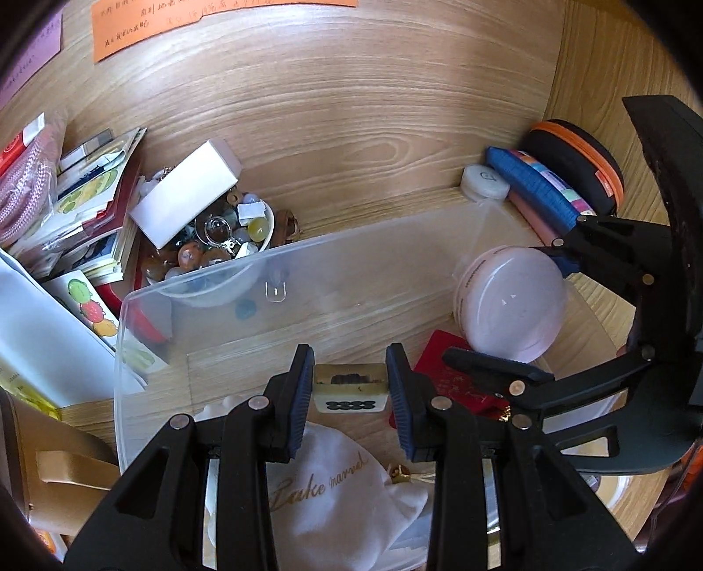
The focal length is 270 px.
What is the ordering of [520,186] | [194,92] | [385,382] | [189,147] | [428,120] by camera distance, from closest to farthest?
[385,382] → [194,92] → [189,147] → [428,120] → [520,186]

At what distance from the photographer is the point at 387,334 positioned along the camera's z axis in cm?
19.3

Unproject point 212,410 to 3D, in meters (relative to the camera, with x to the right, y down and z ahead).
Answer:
(-0.066, 0.060, 0.106)

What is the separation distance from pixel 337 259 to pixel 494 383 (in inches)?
4.33

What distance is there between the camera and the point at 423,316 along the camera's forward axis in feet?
0.663

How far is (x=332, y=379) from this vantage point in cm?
11.0

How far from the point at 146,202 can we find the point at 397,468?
8.56 inches

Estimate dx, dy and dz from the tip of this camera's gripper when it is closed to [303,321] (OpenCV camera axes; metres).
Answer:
(-0.035, -0.007, 0.066)

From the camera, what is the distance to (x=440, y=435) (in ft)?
0.221

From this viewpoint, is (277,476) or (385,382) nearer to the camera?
(277,476)

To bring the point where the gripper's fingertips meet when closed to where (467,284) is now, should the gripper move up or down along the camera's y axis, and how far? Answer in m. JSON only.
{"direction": "up", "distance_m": 0.035}

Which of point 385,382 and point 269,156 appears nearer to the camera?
point 385,382

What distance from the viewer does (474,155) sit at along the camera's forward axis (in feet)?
0.988

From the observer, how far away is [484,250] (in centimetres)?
19.6

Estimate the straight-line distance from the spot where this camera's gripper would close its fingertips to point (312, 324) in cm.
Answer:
7.1

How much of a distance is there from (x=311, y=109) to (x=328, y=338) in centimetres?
18.8

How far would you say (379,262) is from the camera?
178mm

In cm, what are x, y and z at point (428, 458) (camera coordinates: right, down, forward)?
(2.2, 5.1, 6.5)

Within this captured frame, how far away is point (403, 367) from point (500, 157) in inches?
12.40

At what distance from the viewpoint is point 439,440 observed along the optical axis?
0.215 feet

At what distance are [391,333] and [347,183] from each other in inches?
6.30

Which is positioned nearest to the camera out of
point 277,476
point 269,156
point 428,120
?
point 277,476

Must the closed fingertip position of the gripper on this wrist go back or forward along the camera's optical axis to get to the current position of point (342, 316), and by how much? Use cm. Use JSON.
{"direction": "forward", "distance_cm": 7.0}

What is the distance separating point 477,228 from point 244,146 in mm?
200

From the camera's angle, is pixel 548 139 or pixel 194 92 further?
pixel 548 139

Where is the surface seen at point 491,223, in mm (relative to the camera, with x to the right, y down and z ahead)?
(105, -45, 178)

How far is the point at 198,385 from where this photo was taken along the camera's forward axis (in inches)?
6.36
